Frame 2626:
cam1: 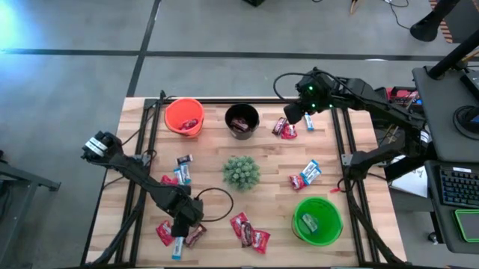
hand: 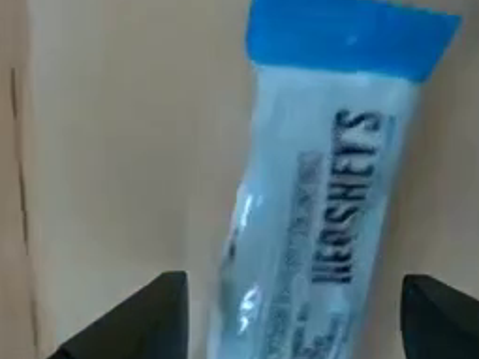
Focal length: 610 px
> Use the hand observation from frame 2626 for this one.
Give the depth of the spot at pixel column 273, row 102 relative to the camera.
Roughly 9.6cm.
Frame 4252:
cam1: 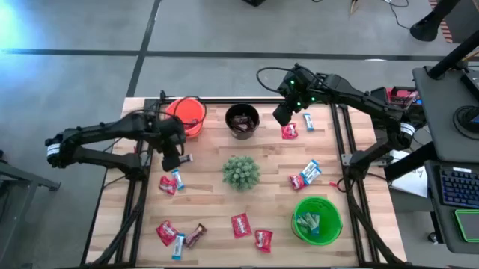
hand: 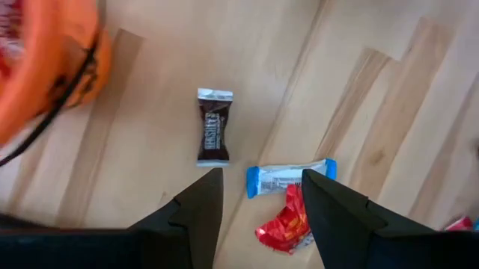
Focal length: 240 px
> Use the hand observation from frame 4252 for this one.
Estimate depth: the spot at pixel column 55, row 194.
Roughly 23.1cm.
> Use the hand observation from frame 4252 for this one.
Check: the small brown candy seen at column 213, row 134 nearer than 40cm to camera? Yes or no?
Yes.
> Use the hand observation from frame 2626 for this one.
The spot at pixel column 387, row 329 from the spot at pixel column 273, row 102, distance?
Roughly 5.9cm.
